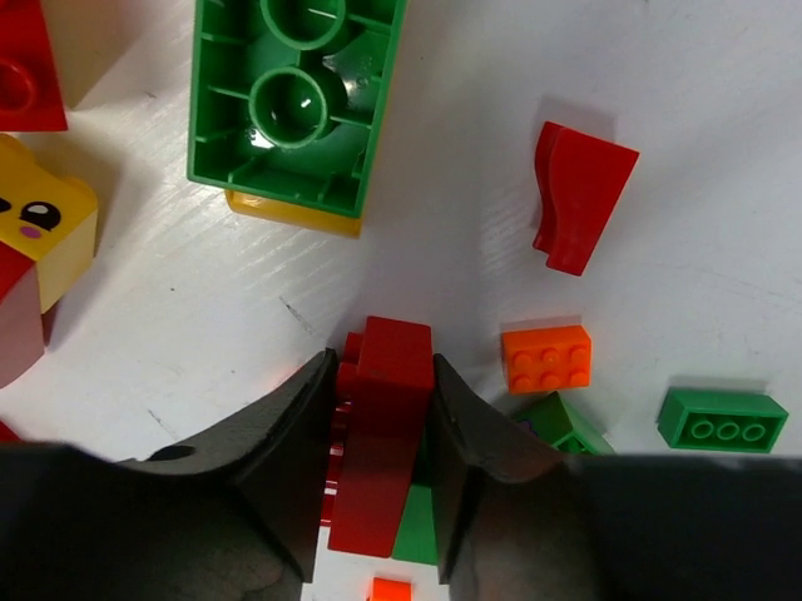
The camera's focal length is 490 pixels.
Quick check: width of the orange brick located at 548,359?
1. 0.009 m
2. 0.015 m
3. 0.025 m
3
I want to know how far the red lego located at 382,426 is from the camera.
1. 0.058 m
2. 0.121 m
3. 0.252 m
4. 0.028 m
2
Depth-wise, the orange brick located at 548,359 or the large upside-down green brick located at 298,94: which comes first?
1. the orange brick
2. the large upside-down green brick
2
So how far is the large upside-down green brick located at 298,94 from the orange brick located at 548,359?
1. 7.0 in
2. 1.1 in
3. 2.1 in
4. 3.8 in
4
